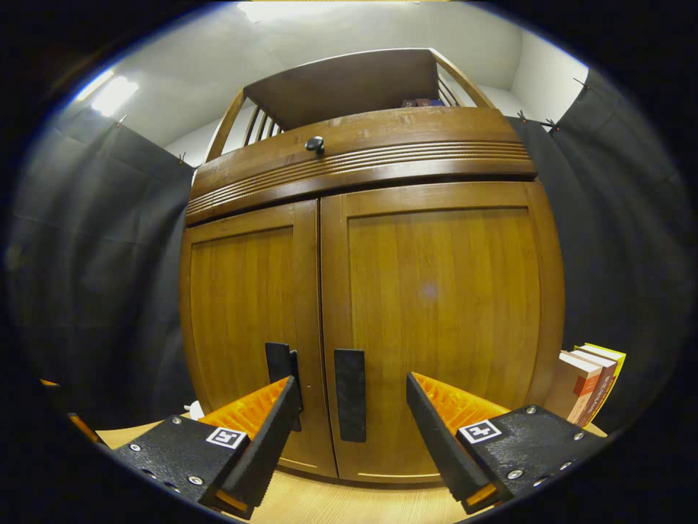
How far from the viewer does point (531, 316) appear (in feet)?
0.639

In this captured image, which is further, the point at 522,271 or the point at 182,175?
the point at 182,175

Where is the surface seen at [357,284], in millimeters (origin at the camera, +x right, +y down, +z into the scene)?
(9, 29, 259)

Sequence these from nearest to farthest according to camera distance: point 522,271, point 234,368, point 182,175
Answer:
point 522,271
point 234,368
point 182,175

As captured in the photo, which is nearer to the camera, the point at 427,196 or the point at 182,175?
the point at 427,196

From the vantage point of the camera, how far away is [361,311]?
0.253m

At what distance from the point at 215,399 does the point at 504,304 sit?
1.563 feet

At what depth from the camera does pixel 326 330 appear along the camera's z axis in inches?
10.27

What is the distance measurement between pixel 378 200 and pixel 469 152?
146 millimetres

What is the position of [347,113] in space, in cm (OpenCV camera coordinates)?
(-0.6, -61.6, 68.4)

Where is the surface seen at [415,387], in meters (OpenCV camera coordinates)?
(0.043, 0.091, 0.125)

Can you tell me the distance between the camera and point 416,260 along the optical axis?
0.800 feet

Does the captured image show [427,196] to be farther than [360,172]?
No

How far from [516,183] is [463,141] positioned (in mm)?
94

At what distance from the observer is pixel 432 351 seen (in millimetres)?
224

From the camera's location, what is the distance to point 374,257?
25.8 cm

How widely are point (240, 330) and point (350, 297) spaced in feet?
0.578

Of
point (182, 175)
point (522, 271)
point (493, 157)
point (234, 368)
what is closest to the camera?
point (522, 271)

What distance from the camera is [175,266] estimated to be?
99.9cm

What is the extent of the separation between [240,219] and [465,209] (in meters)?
0.309

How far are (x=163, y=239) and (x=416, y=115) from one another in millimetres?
1266

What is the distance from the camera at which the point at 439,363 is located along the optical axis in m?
0.220

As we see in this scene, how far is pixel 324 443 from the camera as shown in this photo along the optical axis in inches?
9.30
